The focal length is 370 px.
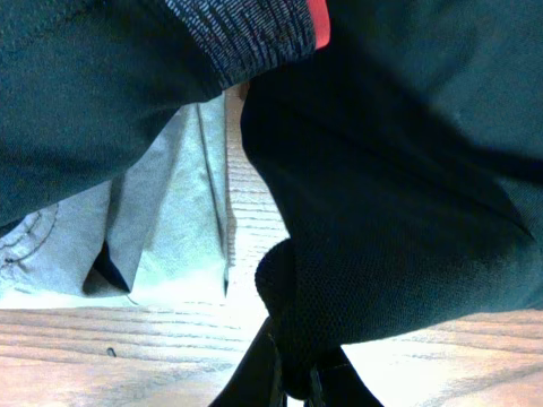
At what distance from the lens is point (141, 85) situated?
0.106 m

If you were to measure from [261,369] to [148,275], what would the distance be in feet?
0.391

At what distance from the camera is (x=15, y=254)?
0.146 m

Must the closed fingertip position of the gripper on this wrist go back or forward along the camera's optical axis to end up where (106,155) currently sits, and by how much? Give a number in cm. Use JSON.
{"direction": "forward", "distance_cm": 2.2}

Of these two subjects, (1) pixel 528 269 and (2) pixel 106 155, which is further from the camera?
(1) pixel 528 269

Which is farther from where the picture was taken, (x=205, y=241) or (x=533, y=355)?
(x=533, y=355)

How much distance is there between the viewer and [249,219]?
19.9cm

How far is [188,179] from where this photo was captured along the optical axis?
171mm

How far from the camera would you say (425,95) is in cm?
17.9

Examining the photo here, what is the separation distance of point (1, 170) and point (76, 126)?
0.022 metres

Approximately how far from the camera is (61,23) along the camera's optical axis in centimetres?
9.1

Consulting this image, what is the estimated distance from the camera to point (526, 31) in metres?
0.168

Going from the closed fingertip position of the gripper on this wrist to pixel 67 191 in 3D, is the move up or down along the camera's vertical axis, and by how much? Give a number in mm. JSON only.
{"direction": "up", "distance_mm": 37}

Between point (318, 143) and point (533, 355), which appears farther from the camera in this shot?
point (533, 355)

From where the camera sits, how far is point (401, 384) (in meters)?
0.225

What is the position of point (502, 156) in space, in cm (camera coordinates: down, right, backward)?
(-2.5, 12.4, -18.9)

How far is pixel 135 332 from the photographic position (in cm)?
21.5

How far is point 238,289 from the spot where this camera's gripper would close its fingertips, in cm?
11.7

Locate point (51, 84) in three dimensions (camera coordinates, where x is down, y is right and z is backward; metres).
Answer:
(-0.031, -0.056, -0.097)

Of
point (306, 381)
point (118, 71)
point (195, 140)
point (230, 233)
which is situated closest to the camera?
point (306, 381)

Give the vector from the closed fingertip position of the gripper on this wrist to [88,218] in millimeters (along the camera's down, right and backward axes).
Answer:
(-28, -69, -38)

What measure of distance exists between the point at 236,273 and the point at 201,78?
12.1 cm

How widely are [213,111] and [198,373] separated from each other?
153mm

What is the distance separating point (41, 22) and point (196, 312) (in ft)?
0.531

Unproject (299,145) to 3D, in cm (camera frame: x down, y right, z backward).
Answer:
(-2.8, 1.3, -17.4)

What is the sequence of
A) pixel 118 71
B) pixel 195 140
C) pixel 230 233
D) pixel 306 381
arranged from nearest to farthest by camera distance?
pixel 306 381 < pixel 118 71 < pixel 195 140 < pixel 230 233

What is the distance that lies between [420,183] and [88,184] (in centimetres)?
14.8
